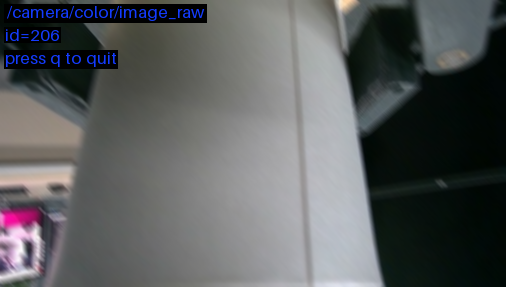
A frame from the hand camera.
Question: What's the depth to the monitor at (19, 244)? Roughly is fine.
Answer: around 133 cm

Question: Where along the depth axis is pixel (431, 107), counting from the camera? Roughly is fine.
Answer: around 120 cm

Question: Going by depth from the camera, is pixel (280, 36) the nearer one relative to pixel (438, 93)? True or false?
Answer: true

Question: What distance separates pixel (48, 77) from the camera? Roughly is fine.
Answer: around 6 cm

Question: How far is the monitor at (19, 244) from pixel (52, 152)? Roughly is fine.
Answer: around 56 cm

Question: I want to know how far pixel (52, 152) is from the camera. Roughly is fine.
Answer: around 120 cm

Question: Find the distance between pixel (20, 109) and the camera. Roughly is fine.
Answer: around 119 cm

